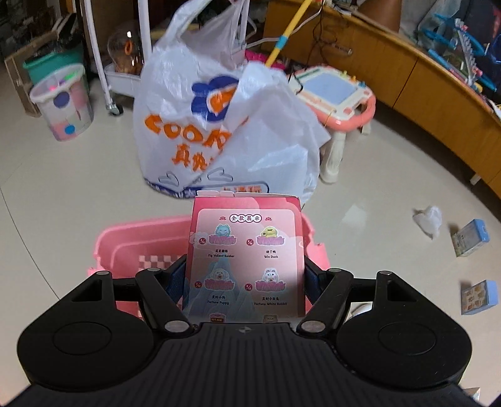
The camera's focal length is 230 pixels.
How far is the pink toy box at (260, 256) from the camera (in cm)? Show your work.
Physical size ≈ 6.0 cm
Edges: (187, 256), (304, 257)
Size in the image = √((304 - 187)² + (257 - 256)²) = 117 px
Depth = focal length × physical size / size in the image = 230 × 6.0 / 117 = 11.8 cm
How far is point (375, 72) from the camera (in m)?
0.56
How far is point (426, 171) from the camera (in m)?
0.62
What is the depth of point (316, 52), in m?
0.60
